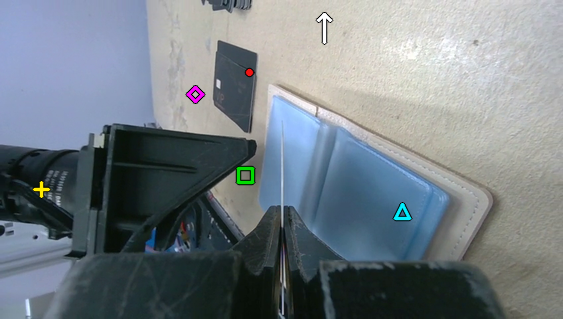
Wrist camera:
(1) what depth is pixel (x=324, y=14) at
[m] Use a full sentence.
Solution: The distance between the lens and pixel (x=324, y=14) is 0.165 m.
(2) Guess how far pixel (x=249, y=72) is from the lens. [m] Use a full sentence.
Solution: The scene depth at pixel (x=249, y=72) is 0.245 m.
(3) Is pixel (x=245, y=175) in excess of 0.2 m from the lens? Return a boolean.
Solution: true
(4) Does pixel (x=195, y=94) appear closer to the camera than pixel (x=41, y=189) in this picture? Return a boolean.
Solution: false
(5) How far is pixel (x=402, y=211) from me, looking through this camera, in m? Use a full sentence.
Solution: The distance between the lens and pixel (x=402, y=211) is 0.136 m.
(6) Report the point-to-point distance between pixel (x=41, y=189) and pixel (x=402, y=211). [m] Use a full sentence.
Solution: The Euclidean distance from pixel (x=41, y=189) to pixel (x=402, y=211) measures 0.226 m.
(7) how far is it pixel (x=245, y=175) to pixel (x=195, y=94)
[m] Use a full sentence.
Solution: A straight line from pixel (x=245, y=175) to pixel (x=195, y=94) would be 0.159 m long.
